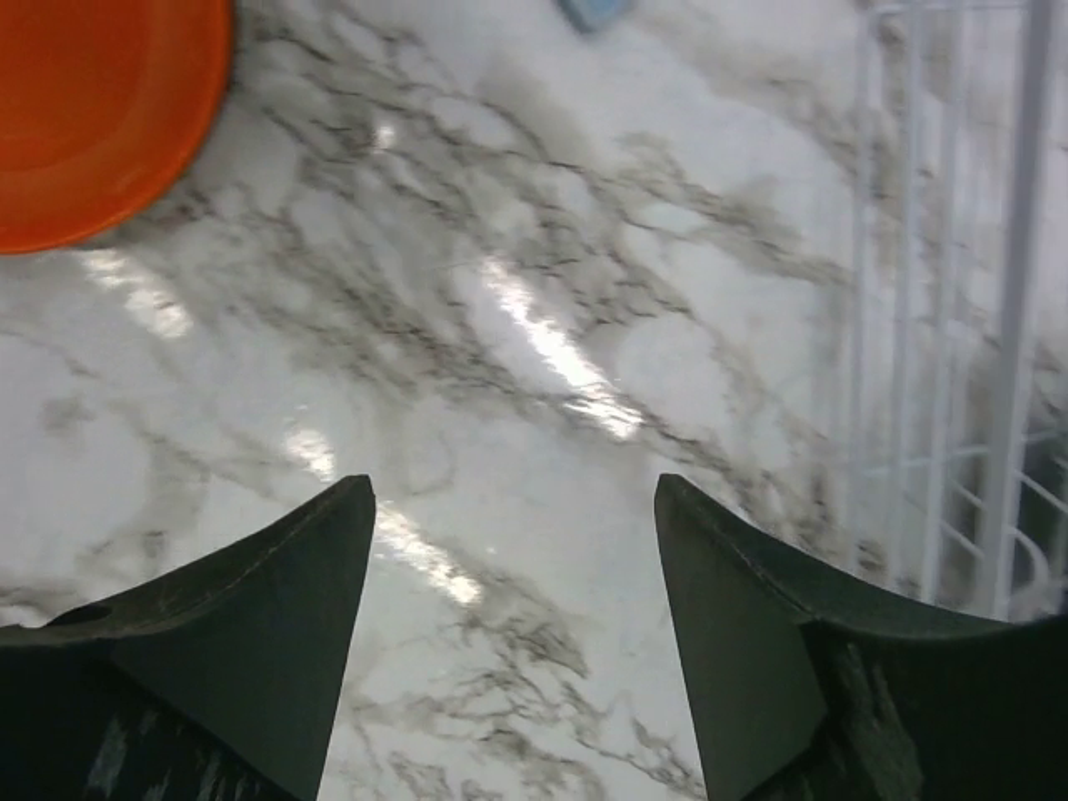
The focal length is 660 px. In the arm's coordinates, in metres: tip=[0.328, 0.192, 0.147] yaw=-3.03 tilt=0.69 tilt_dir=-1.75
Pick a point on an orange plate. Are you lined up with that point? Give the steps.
Orange plate: at (112, 84)
Going straight down, the gripper lands at: (451, 386)
Error right in the image ≈ -0.106 m
Error up in the image ≈ 0.110 m
Image right, in the arm's axes = (cos(yaw), sin(yaw)) = (cos(-3.03), sin(-3.03)) = (-0.994, -0.111)
Image up, in the arm's axes = (-sin(yaw), cos(yaw)) = (0.111, -0.994)
Move = error right × image right + error up × image up = -0.106 × (-0.994, -0.111) + 0.110 × (0.111, -0.994) = (0.118, -0.098) m
Goal = tip + move = (0.328, 0.192) + (0.118, -0.098) = (0.446, 0.094) m
Length of the move = √(0.118² + (-0.098)²) = 0.153 m
Lined up (within 0.02 m)? 0.153 ≥ 0.02, so no
